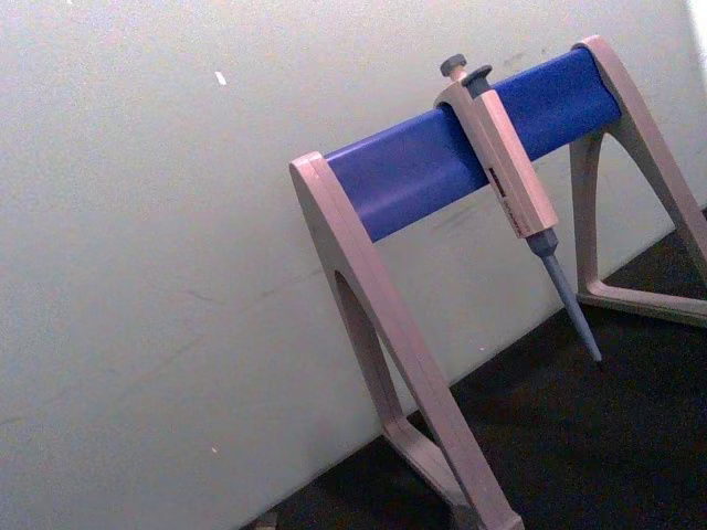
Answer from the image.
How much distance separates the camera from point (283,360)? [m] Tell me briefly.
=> Relative to the camera, point (283,360) sits at a depth of 0.397m.
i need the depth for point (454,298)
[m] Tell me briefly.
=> The distance from the camera to point (454,298) is 0.432m.
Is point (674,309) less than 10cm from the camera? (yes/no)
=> No.
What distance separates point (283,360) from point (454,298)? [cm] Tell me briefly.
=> The real-world distance between point (283,360) and point (454,298) is approximately 17.6cm.
